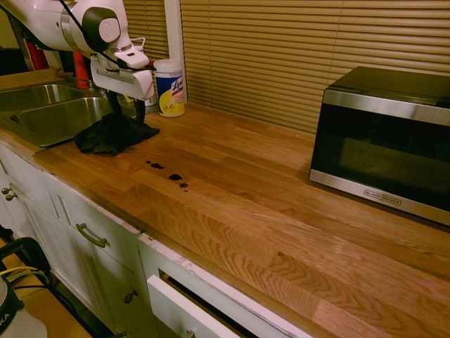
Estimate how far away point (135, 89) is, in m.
0.71
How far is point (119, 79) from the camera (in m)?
0.72
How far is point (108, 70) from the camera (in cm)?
70.3
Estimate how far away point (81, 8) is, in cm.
53.9
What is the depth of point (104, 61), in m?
0.68
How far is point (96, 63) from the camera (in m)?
0.73
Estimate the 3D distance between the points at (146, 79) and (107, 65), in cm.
9.9
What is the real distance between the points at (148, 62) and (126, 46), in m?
0.06
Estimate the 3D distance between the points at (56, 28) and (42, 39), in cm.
5.3
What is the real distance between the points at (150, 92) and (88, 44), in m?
0.18
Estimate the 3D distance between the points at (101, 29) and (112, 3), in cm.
8.9
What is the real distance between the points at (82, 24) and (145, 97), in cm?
20.8
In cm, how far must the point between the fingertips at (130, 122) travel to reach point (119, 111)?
4.6
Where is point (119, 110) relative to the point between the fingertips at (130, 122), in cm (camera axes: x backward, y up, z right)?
0.1, 3.5, -3.3
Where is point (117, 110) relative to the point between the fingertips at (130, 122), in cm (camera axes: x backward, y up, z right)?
0.4, 3.2, -3.6
